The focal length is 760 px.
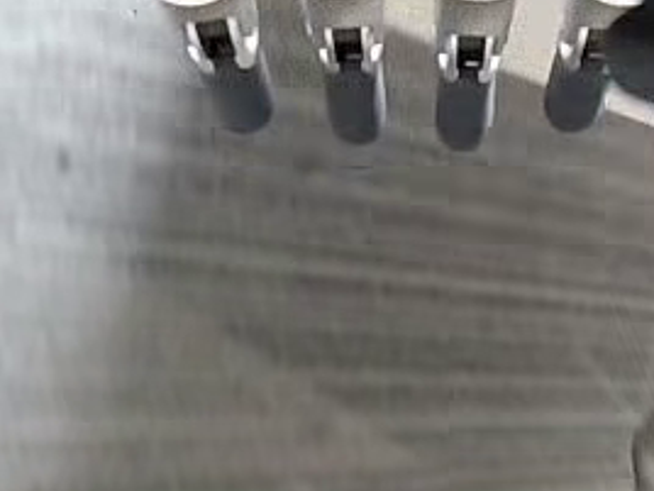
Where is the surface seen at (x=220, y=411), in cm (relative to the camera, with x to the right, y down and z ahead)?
(-9.3, 15.2, 72.6)

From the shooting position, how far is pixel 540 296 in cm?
81.3

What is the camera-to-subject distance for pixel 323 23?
6.28 inches

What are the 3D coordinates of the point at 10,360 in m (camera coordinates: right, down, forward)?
(-0.243, 0.091, 0.661)

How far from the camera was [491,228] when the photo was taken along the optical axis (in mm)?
779

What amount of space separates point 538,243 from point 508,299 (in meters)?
0.07

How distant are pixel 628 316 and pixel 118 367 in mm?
554

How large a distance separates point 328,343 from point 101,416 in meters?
0.20

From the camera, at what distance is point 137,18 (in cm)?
63.6

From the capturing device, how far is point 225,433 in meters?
0.73

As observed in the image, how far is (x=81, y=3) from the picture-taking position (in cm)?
63.0

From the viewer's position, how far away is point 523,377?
82.4 centimetres

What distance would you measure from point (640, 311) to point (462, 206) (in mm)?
282

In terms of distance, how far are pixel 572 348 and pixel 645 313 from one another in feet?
0.36

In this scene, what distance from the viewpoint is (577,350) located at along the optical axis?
0.84 meters

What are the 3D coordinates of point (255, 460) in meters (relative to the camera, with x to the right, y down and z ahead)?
(-0.065, 0.203, 0.746)

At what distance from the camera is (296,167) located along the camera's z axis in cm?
70.3

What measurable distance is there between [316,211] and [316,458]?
24.5 cm
